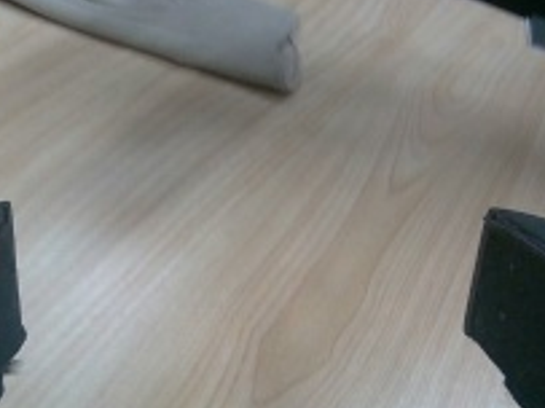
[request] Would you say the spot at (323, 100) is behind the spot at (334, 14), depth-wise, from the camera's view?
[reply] No
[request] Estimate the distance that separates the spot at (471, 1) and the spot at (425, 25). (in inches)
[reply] Approx. 2.6 inches
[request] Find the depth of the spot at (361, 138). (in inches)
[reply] Approx. 11.7 inches
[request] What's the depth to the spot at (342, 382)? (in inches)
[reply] Approx. 7.8 inches
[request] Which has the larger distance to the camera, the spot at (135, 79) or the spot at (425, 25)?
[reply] The spot at (425, 25)
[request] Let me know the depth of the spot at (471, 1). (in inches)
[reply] Approx. 17.6 inches
